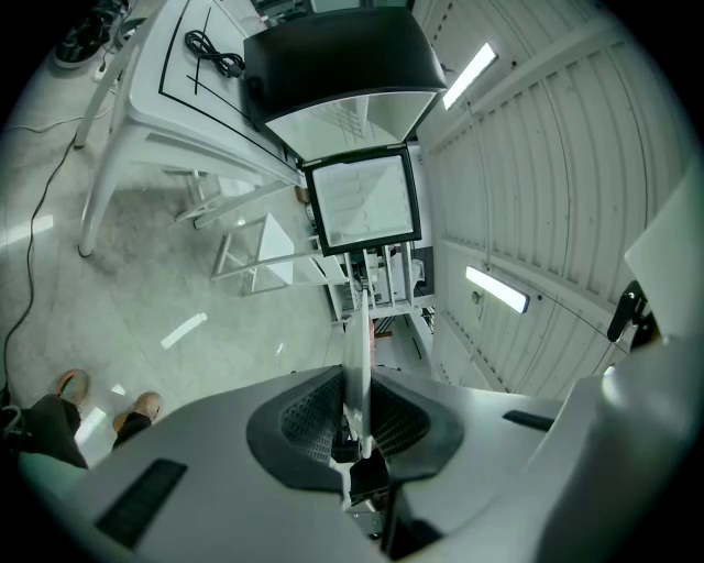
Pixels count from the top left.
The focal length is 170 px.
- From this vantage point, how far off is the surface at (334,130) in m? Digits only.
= 0.55
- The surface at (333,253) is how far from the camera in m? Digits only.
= 0.74
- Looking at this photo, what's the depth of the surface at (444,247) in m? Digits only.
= 3.47
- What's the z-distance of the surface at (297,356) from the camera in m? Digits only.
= 1.87
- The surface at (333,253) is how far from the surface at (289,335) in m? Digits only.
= 1.42
